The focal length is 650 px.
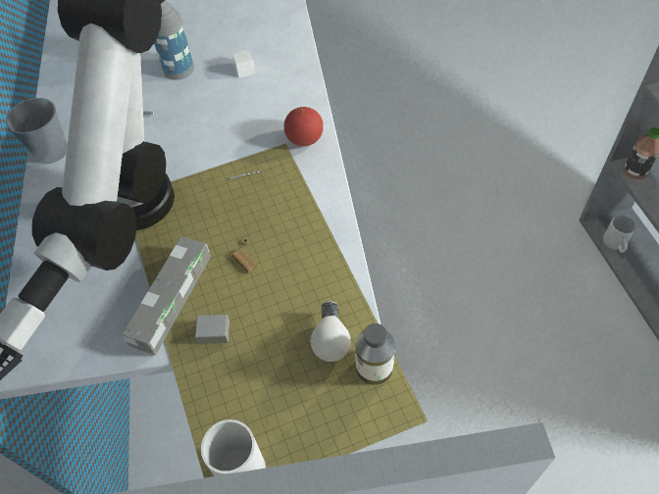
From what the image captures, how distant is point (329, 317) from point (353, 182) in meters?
1.406

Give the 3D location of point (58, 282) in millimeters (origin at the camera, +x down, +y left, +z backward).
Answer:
(51, 382, -899)

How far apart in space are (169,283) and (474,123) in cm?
173.2

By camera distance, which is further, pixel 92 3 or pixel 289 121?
pixel 289 121

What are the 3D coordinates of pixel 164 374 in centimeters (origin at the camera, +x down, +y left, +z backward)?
(38.4, 49.5, -192.2)

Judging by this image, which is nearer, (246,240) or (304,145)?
(246,240)

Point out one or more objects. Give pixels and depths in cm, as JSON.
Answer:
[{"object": "block", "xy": [243, 63], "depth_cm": 129.4}, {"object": "bottle", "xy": [375, 354], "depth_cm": 86.2}, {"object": "box", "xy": [167, 296], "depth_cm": 98.4}]

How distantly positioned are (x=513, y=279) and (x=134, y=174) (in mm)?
1388

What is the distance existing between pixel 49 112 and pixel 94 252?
0.446 metres

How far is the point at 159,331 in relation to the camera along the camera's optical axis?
961 mm

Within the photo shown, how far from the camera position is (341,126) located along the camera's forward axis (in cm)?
246.9

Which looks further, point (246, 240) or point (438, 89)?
point (438, 89)

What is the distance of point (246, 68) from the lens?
4.283 ft

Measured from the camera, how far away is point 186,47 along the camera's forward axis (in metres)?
1.287

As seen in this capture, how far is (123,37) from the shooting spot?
2.939 ft

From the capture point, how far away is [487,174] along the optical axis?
230.1 cm

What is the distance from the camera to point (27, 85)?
1468 millimetres

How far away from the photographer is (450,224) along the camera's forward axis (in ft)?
7.171
